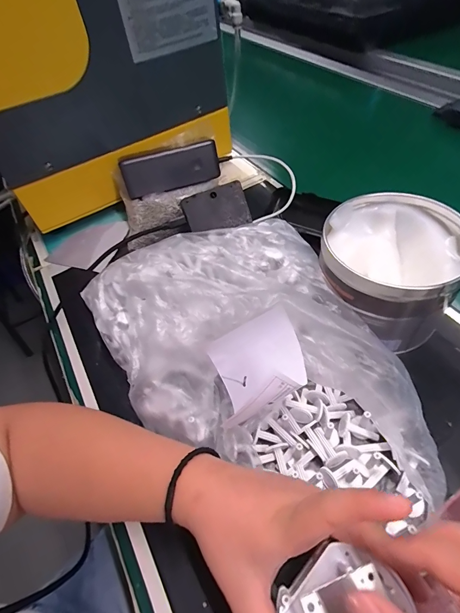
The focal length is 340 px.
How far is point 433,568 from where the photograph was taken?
0.459 feet

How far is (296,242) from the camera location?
37.6cm

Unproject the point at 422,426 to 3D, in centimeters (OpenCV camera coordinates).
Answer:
(14.5, 9.1, 25.3)

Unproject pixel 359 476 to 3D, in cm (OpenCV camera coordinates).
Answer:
(10.3, 13.7, 26.9)

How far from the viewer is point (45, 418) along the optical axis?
27.2 cm

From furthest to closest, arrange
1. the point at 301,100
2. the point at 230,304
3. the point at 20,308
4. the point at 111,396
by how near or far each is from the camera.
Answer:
the point at 20,308 > the point at 301,100 > the point at 111,396 > the point at 230,304

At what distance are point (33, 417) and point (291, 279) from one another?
26.0 cm

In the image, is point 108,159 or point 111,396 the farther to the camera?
point 108,159

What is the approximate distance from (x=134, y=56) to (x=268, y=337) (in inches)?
14.97

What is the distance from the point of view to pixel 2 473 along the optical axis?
24.4 centimetres

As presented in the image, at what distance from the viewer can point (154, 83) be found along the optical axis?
46.6cm

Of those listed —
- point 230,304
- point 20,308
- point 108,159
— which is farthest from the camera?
point 20,308

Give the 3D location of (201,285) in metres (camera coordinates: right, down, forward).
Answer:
(-0.026, -0.019, 0.306)

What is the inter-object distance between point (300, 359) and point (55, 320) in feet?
0.970

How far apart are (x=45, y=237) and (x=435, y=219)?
1.696 ft

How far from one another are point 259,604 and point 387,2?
45.29 inches

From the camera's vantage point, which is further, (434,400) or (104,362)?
(104,362)

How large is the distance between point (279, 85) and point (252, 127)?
158 millimetres

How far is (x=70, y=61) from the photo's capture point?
0.522m

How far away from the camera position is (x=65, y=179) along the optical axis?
0.465 m

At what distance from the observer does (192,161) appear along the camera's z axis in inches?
17.47

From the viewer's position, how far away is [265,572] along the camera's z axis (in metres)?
0.184

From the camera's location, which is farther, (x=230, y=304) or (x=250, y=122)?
(x=250, y=122)
